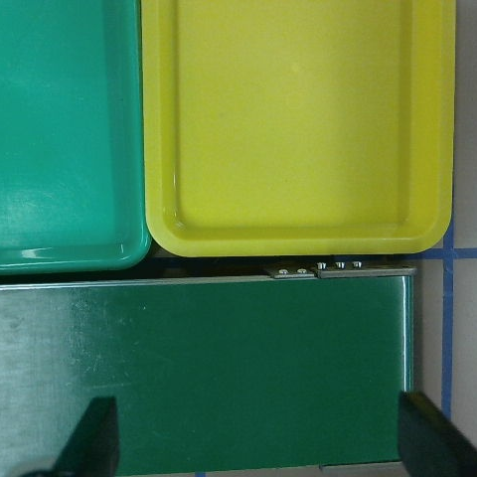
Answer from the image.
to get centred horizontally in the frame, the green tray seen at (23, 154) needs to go right.
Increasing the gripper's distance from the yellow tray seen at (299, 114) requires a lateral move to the left.
